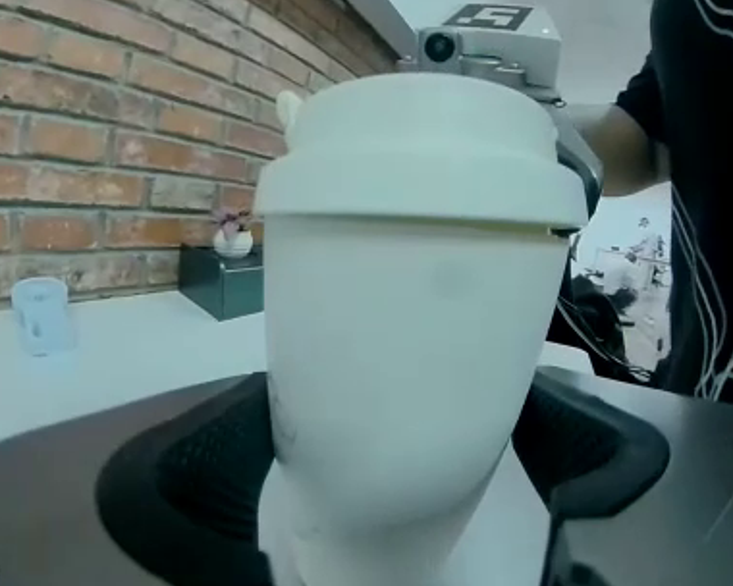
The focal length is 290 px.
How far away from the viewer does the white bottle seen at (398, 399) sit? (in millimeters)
55 mm
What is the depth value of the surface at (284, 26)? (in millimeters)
420 mm
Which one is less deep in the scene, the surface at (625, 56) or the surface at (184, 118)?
the surface at (184, 118)
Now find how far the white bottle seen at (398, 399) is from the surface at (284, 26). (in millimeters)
678 mm
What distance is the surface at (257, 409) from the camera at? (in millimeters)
76 mm
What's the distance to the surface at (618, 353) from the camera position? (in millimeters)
709 mm
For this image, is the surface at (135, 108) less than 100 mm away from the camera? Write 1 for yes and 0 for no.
0
